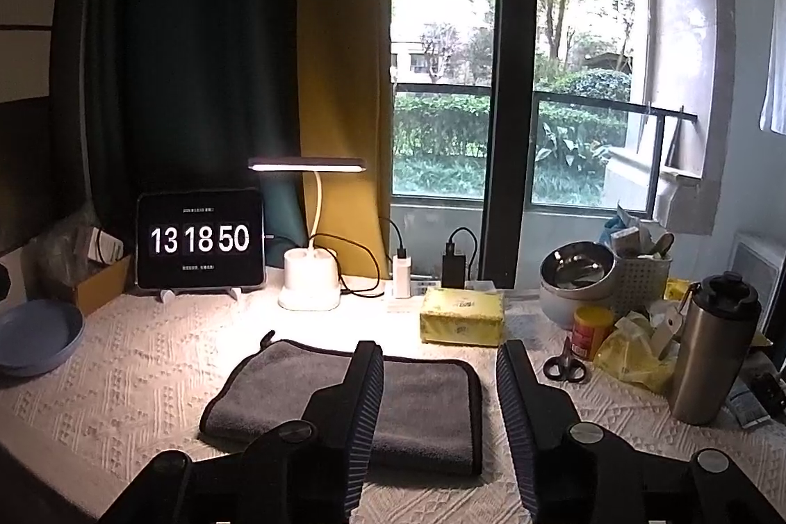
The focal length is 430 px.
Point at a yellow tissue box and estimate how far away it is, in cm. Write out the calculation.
Position in the image: (454, 316)
Edges: (420, 314), (503, 320)
Apparent span = √((503 - 420)² + (320 - 314)²) = 83 px
True span ≈ 11.7 cm
Distance from the camera = focal length × true span / apparent span = 430 × 11.7 / 83 = 60.6 cm
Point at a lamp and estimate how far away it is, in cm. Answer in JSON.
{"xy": [311, 281], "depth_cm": 70.6}
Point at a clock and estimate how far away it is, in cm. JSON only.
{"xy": [199, 240], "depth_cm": 68.0}
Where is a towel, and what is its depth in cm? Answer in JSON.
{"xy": [431, 413], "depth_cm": 44.8}
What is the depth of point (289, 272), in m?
0.702
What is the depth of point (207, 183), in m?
0.720
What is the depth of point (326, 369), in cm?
51.5
